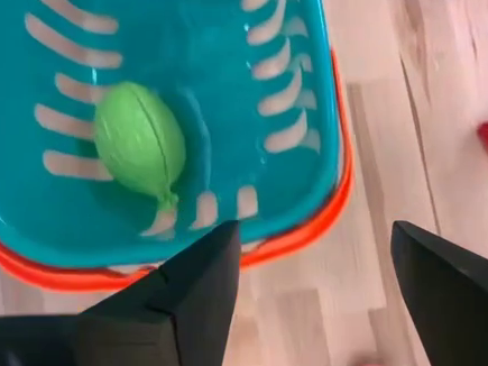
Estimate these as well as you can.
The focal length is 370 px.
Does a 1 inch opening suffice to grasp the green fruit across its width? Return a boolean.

false

